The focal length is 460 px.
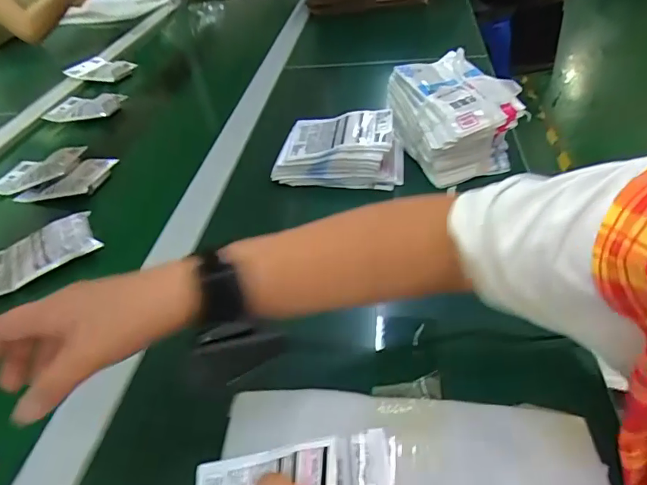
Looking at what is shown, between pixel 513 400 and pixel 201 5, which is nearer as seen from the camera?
pixel 513 400

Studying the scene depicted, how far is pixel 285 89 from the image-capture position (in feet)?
3.221

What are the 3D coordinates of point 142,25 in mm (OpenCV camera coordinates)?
(-544, -654, 1397)

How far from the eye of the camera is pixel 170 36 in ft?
5.443

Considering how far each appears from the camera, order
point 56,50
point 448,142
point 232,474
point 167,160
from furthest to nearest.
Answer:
1. point 56,50
2. point 167,160
3. point 448,142
4. point 232,474

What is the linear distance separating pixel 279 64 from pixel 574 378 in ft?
3.733

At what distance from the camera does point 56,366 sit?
11.00 inches

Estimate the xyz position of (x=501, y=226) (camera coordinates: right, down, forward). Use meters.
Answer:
(0.114, -0.010, 0.297)

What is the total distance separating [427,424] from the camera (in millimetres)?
355

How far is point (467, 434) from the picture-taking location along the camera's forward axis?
13.71 inches

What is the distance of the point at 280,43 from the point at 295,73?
337 millimetres

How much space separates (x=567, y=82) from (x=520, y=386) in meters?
2.626

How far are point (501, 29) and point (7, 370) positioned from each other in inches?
86.13

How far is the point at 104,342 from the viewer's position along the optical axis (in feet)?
0.931

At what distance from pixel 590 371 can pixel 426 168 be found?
314mm

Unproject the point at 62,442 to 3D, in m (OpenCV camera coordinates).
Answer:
(-0.212, 0.162, 0.376)

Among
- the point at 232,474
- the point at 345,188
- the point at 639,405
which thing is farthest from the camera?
the point at 345,188

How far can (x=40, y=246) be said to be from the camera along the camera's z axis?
0.569m

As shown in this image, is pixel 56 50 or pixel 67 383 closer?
pixel 67 383

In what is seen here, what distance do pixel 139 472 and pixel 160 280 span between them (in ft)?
0.655

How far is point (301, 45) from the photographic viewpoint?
1.113m

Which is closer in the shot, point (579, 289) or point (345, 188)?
point (579, 289)

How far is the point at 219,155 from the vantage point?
139.2 cm
